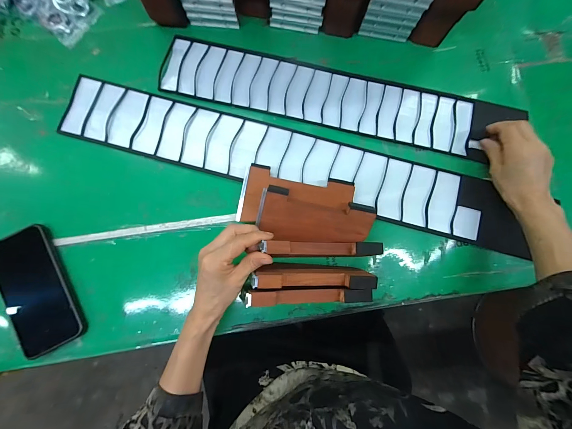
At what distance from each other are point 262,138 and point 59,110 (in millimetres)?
306

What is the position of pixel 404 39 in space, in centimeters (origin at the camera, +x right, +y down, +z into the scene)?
(19.2, -28.4, 42.3)

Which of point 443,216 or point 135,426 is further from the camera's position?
point 443,216

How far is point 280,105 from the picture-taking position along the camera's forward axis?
0.396m

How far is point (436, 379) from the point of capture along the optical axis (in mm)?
979

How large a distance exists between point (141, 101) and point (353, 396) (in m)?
0.466

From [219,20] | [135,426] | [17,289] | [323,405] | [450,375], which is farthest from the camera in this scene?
[450,375]

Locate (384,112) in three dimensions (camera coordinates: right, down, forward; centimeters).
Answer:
(15.1, -15.7, 40.0)

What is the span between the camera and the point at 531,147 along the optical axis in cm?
32.0

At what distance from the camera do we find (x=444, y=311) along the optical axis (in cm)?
103.4

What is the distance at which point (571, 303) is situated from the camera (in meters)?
0.260

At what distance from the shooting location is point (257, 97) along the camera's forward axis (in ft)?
1.305

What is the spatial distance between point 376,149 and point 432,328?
950 mm

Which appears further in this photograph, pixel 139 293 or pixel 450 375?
pixel 450 375

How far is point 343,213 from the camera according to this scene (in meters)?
0.348

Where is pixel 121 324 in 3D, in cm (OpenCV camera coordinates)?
(-22.2, 14.8, 35.0)

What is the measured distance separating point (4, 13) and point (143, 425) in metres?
0.640

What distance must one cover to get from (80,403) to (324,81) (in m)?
1.321

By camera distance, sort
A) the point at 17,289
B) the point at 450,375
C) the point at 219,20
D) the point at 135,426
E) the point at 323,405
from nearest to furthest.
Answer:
1. the point at 323,405
2. the point at 135,426
3. the point at 17,289
4. the point at 219,20
5. the point at 450,375

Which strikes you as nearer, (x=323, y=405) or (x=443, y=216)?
(x=323, y=405)

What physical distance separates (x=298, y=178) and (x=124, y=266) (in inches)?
10.77

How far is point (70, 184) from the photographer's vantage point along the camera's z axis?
376 millimetres

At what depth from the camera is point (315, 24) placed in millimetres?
411
